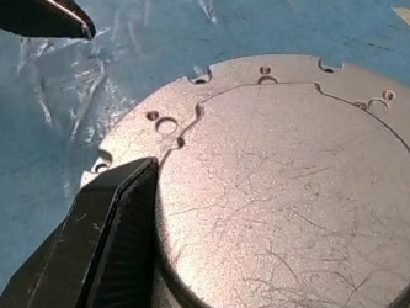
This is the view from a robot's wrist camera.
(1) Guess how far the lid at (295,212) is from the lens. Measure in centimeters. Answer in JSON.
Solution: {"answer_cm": 9.1}
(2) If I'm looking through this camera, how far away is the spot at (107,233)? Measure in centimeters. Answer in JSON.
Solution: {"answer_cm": 7.6}
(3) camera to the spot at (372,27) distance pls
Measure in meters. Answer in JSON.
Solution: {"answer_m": 0.186}
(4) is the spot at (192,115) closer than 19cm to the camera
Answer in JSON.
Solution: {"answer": true}
